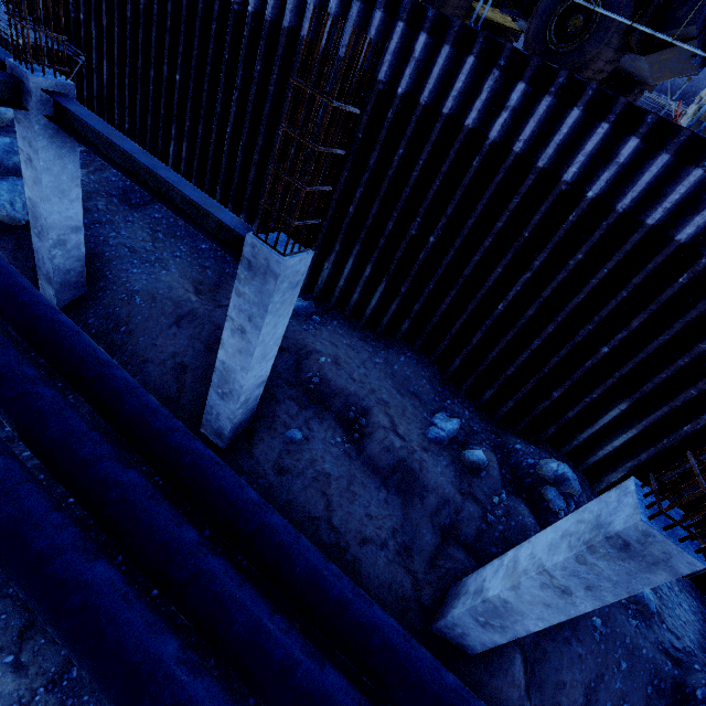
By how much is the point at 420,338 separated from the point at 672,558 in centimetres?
593

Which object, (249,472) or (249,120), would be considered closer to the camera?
(249,472)

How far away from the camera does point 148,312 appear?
25.5 ft

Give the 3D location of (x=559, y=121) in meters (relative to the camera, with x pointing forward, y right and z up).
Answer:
(5.89, 3.45, 3.86)

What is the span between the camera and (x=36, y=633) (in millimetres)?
4465

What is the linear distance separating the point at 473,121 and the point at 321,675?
27.8ft

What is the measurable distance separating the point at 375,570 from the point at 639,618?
15.1ft

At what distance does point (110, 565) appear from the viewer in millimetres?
3812

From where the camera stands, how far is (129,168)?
523 cm

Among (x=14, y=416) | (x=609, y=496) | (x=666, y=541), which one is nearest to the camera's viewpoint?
(x=666, y=541)

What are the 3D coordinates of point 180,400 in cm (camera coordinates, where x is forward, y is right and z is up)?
(697, -341, -95)

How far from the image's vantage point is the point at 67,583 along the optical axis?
348cm

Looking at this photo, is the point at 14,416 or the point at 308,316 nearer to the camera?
the point at 14,416

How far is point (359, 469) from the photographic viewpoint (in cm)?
656

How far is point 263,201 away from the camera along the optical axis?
13.1 feet

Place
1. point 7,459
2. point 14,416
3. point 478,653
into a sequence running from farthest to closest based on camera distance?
point 478,653 → point 14,416 → point 7,459

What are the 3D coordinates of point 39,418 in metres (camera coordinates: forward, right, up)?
(4.49, -3.99, -0.84)

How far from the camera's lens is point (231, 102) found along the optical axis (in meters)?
8.85

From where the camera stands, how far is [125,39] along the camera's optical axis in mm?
9711

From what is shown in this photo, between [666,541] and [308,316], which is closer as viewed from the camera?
[666,541]

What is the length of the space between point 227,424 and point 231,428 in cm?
11

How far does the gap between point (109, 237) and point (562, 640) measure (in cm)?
1246

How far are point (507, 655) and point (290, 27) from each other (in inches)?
472
